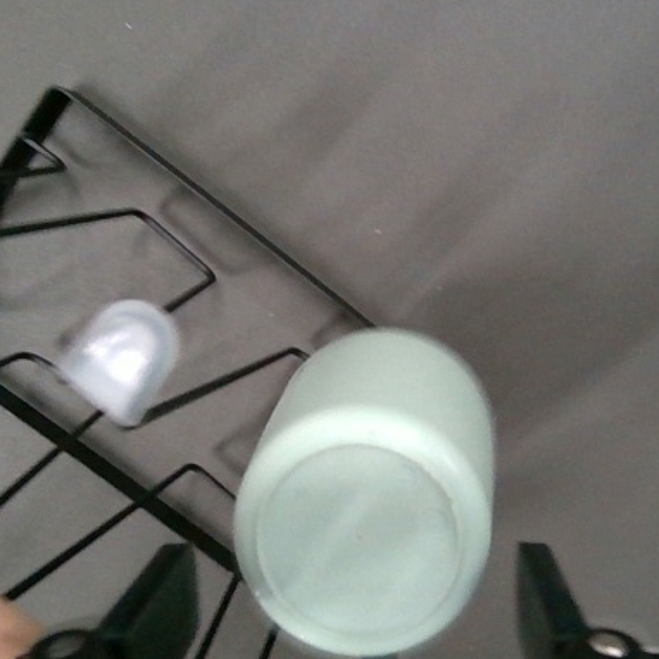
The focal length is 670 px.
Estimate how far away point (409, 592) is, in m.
0.145
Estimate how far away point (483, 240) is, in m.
0.287
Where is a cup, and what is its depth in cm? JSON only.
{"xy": [366, 514], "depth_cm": 14.2}
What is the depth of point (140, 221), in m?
0.286
